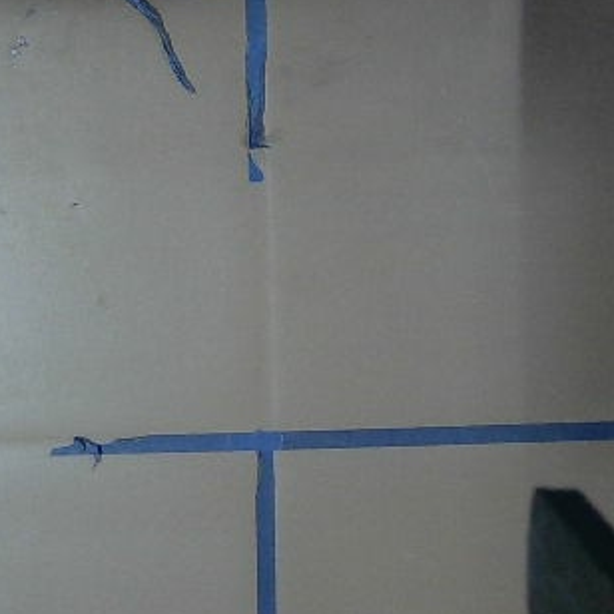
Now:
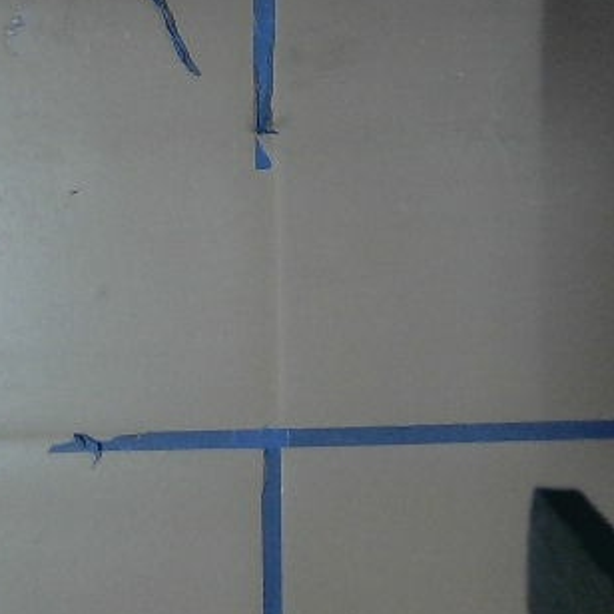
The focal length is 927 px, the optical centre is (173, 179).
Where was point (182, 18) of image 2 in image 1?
[178, 38]
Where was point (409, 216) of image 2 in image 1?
[396, 226]
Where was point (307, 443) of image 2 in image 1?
[300, 445]
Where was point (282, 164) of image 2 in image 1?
[273, 177]
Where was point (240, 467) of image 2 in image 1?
[235, 469]
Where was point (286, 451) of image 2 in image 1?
[279, 453]
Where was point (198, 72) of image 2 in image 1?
[193, 90]
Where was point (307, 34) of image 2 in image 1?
[298, 53]
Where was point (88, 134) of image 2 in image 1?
[89, 148]
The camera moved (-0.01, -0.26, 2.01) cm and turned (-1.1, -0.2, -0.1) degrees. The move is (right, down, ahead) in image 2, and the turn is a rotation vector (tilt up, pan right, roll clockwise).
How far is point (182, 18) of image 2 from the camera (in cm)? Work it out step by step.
In image 1: (178, 38)
Lens distortion: small
With the camera's turn undone = (178, 38) rotated by (1.1, 0.2, 0.1) degrees = (182, 20)
Parallax in y = 20 - 18 = 2 px, too small to triangulate
Depth by eye ≈ 43.7 cm
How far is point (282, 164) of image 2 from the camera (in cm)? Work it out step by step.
In image 1: (273, 177)
Lens distortion: small
With the camera's turn undone = (273, 177) rotated by (1.1, 0.2, 0.1) degrees = (276, 159)
Parallax in x = 276 - 282 = -6 px, too small to triangulate
Depth by eye ≈ 44.7 cm
